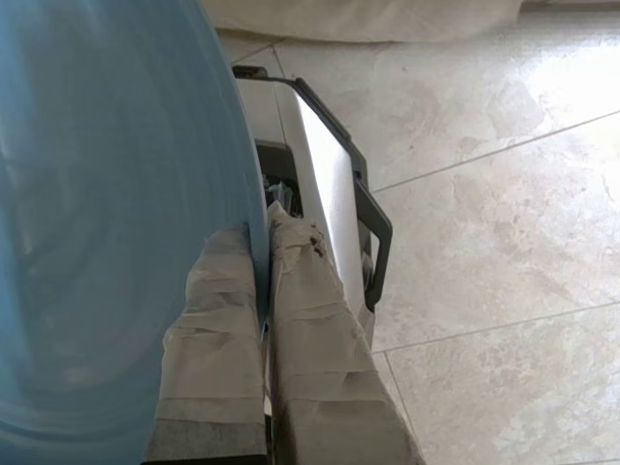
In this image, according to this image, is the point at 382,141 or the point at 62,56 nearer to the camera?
the point at 62,56

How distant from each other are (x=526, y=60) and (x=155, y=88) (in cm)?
97.7

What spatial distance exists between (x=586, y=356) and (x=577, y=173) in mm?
353

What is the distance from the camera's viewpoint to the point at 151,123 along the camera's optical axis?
151 mm

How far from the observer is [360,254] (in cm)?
95.3

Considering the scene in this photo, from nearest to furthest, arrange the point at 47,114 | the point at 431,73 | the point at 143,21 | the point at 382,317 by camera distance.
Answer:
the point at 143,21 → the point at 47,114 → the point at 431,73 → the point at 382,317

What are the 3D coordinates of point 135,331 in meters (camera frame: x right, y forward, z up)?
(-0.056, 0.174, -0.032)

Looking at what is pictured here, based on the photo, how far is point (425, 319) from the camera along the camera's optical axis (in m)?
1.20

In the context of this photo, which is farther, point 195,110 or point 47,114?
point 47,114

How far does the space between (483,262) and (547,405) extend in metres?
0.33

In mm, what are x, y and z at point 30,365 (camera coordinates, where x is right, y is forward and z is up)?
(-98, 184, -47)

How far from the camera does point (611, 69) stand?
99.1 cm

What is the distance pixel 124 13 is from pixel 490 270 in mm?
1074

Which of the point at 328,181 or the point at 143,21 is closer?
the point at 143,21

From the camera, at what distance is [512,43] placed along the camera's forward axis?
1.00m

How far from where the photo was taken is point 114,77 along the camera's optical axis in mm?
150

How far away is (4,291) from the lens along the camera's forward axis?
0.603 ft

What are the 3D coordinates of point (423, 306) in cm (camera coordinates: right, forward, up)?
(22.1, 118.6, -15.0)

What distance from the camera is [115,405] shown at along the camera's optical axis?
0.17m

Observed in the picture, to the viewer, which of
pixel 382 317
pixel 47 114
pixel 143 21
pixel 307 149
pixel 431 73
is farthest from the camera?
pixel 382 317

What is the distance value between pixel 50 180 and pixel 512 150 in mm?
991

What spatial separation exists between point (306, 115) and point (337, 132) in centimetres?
5.8

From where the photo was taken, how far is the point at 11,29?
0.506ft
